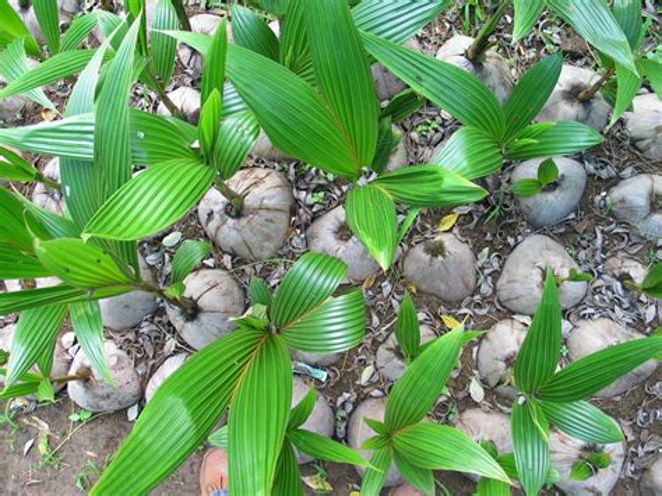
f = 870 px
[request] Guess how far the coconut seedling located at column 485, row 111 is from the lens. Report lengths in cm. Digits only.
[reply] 180
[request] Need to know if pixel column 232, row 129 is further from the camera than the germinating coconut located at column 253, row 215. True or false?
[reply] false
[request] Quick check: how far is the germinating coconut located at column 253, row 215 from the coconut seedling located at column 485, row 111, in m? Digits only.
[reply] 0.60
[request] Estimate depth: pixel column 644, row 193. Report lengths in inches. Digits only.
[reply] 83
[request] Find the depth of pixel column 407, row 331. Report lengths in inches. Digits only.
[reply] 74
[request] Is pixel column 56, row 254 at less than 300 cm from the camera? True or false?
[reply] true
